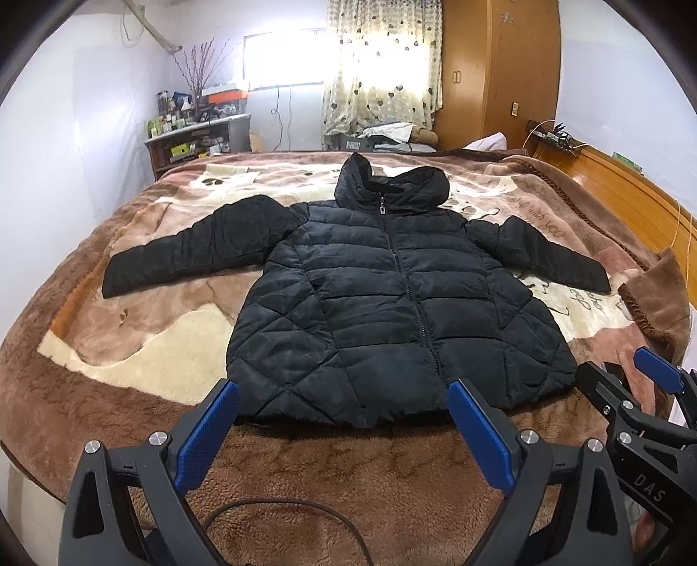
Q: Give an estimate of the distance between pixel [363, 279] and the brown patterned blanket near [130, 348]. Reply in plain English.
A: My estimate is 40.1 cm.
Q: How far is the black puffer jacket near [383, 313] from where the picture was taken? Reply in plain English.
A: It's roughly 36.8 cm from the lens.
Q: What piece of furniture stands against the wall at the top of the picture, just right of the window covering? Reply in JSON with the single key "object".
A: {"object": "wardrobe"}
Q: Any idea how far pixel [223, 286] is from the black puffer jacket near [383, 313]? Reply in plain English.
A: Somewhere around 28.0 cm.
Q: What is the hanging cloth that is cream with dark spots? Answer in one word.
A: Curtain
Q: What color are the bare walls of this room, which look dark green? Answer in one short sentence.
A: The walls are white, not dark green.
